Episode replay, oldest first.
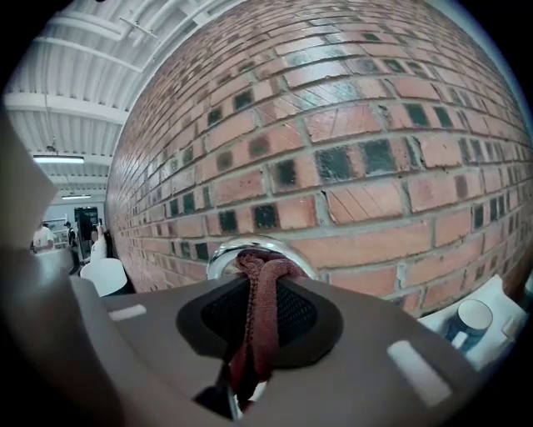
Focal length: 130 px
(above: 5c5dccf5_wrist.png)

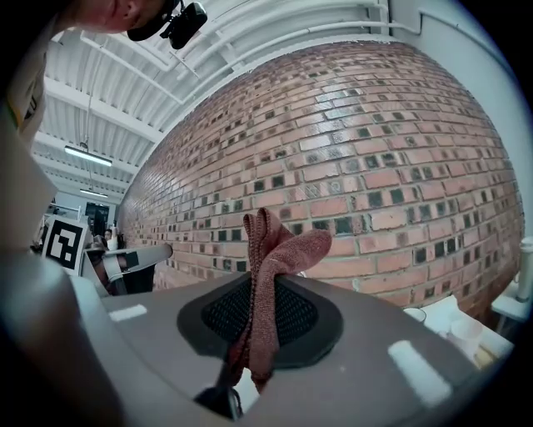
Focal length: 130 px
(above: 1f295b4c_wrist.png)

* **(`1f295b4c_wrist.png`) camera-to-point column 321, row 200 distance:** 37.3 cm
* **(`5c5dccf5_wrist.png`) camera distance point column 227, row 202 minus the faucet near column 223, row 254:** 10.1 cm
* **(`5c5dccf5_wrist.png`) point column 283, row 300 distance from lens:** 8.2 cm
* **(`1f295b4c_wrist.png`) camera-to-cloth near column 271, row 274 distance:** 9.7 cm
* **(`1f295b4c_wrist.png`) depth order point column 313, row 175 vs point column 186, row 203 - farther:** point column 186, row 203
